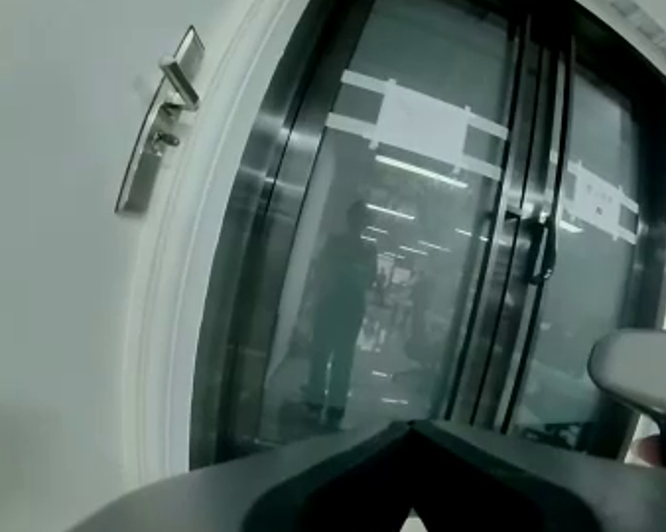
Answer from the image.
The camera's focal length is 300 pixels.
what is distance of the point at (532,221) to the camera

95.6 centimeters

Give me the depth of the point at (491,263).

90.2 centimeters

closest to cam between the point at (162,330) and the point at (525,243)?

The point at (162,330)

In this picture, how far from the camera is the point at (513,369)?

95.0 centimeters

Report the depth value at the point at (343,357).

95.8 centimeters

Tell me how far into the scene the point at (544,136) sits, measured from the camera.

96.3 centimeters

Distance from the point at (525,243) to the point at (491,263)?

21.0 centimeters

